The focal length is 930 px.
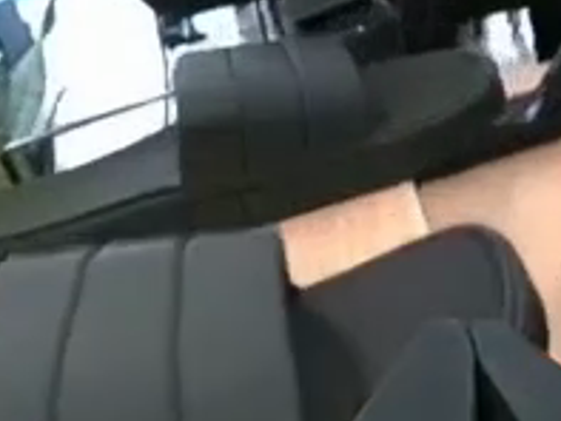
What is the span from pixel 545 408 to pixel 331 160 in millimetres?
284

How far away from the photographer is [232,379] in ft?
0.62

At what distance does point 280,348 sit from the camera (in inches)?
7.68

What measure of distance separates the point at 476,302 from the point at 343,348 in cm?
3.6

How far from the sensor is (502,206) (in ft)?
2.07

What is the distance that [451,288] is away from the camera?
22.5cm

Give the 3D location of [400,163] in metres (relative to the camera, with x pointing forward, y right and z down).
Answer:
(0.363, 0.048, -0.019)

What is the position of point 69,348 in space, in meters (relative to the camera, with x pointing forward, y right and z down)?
(0.201, -0.044, 0.029)

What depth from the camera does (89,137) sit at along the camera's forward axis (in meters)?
0.48

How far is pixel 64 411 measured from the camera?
0.19 meters

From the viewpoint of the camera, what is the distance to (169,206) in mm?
367

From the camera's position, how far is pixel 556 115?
26.90 inches

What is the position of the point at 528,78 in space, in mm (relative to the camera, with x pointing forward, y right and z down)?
(775, 215, -114)

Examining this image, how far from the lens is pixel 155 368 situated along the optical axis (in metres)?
0.19

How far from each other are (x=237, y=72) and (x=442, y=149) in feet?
0.28
